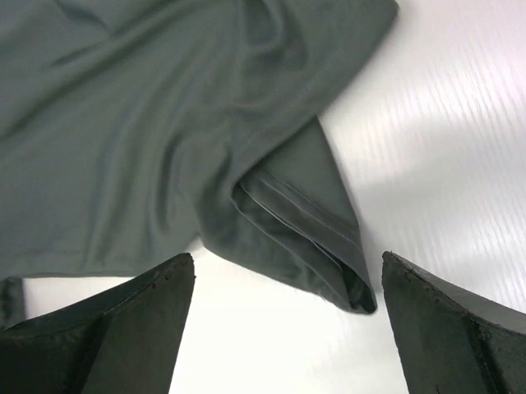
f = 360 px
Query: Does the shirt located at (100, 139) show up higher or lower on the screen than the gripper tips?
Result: In the picture, the shirt located at (100, 139) appears higher than the gripper tips.
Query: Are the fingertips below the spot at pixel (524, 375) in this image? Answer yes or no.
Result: No.
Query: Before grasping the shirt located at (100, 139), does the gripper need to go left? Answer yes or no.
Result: yes
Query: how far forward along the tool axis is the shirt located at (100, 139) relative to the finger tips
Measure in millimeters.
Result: Still 139 millimeters.
